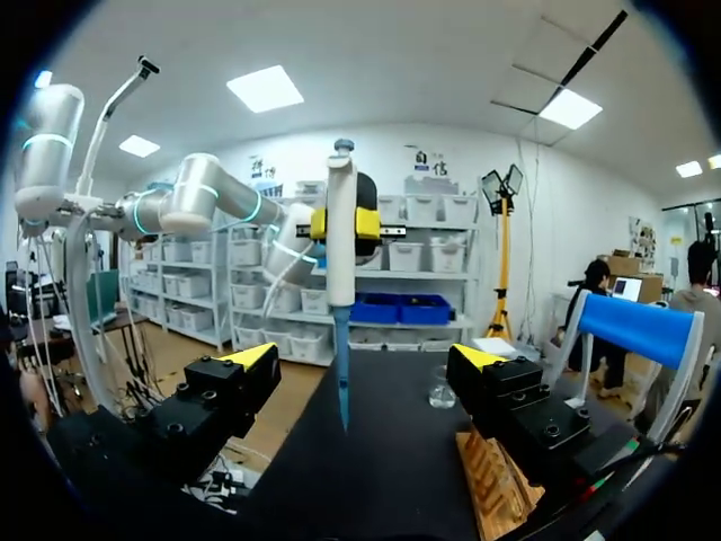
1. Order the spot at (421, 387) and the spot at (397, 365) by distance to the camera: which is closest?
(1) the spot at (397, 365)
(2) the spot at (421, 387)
2
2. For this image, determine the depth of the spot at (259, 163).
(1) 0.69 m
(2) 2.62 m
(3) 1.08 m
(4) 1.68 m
2
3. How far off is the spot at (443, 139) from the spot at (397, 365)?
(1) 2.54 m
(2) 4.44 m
1
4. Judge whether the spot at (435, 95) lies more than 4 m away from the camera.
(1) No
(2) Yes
1
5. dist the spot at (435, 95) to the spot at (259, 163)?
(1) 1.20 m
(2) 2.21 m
2
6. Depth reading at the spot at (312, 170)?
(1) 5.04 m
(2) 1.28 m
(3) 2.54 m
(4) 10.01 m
3
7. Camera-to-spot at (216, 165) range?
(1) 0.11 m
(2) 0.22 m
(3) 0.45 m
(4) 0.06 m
3
